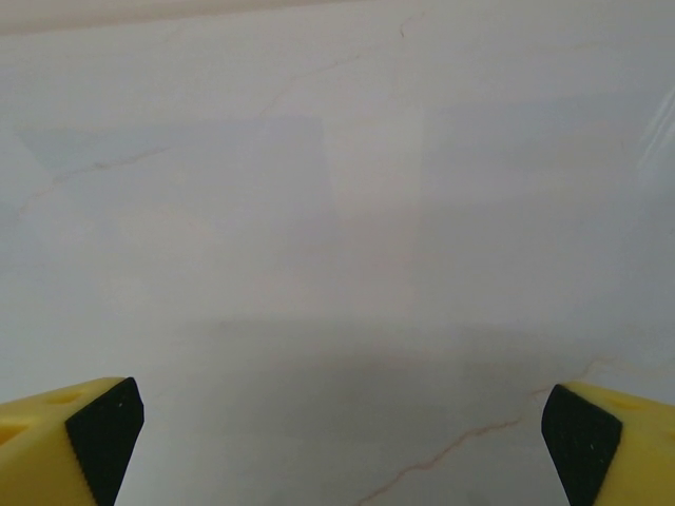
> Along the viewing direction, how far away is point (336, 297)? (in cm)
18.8 centimeters
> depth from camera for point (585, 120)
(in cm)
24.5 centimeters
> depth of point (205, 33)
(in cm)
38.5 centimeters
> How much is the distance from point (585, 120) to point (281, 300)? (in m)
0.209 meters
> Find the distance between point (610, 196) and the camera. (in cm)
20.7 centimeters
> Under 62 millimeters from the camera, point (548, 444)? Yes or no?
No
